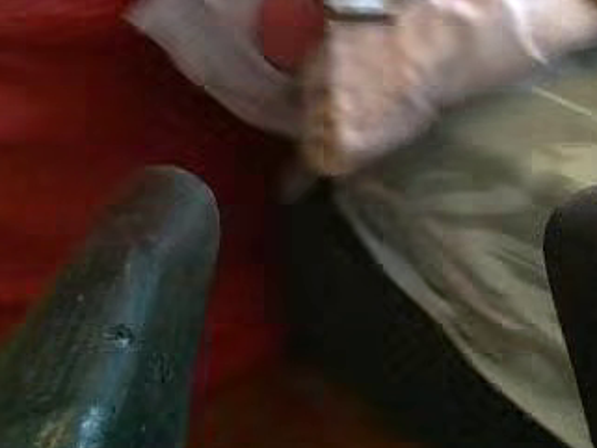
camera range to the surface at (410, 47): 462 mm
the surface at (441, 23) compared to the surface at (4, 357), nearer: the surface at (4, 357)
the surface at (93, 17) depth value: 528 mm
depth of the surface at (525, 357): 539 mm
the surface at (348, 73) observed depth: 470 mm
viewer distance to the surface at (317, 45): 522 mm
